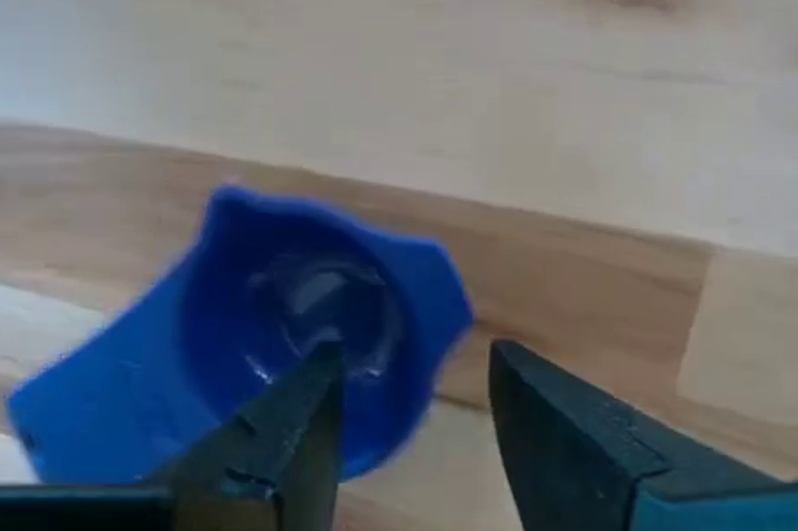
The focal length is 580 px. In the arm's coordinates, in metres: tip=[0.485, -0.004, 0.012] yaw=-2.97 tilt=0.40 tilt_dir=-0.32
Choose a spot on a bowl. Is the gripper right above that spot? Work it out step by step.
Bowl: pixel (305, 308)
Spot straight below the gripper: (424, 363)
Error right in the picture ~ -0.028 m
Error up in the picture ~ 0.006 m
Picture right, in the arm's axes = (cos(yaw), sin(yaw)) = (cos(-2.97), sin(-2.97)) = (-0.985, -0.171)
Picture up, in the arm's axes = (-sin(yaw), cos(yaw)) = (0.171, -0.985)
Move = error right * picture right + error up * picture up = -0.028 * (-0.985, -0.171) + 0.006 * (0.171, -0.985) = (0.029, -0.001) m
Goal = tip + move = (0.485, -0.004) + (0.029, -0.001) = (0.514, -0.005) m
Distance to move = sqrt(0.029**2 + (-0.001)**2) = 0.029 m
Lined up (within 0.02 m)? 0.029 >= 0.02, so no
